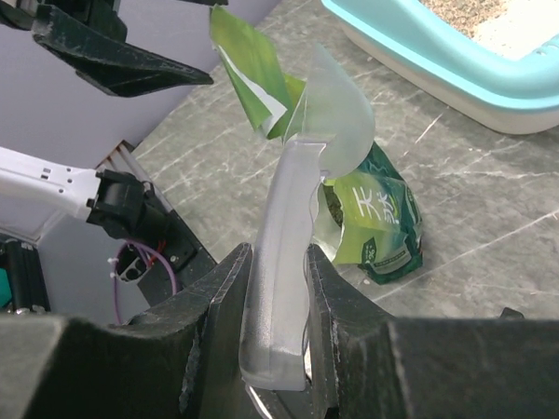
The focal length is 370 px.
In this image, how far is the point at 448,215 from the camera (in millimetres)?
458

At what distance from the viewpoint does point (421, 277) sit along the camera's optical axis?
44.0cm

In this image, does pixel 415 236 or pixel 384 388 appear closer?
pixel 384 388

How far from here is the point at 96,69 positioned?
26.1cm

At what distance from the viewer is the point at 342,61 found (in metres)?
0.662

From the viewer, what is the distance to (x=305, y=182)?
0.165m

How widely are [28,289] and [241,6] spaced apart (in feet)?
2.400

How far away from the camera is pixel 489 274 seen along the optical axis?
408 millimetres

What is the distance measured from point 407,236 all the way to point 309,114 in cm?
23.3

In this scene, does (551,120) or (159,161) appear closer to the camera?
(551,120)

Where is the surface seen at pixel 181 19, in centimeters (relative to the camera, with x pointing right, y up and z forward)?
(-20.7, 40.0, 76.6)

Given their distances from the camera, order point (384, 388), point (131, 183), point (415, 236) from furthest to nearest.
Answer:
point (131, 183), point (415, 236), point (384, 388)

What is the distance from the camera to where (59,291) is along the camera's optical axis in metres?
0.707

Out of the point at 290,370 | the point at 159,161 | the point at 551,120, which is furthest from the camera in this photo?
the point at 159,161

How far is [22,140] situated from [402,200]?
0.727 metres

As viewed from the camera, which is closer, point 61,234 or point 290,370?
point 290,370

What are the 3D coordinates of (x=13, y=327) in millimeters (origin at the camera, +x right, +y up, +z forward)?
(-24, -11, 34)

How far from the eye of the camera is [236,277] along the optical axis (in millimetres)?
105

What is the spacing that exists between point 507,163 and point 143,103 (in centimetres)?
71.8

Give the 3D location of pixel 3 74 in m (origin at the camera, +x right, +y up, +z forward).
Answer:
(-0.481, 0.236, 0.645)

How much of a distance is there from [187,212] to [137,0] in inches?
16.72

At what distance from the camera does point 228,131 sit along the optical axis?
710 millimetres

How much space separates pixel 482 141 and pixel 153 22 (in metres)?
0.655
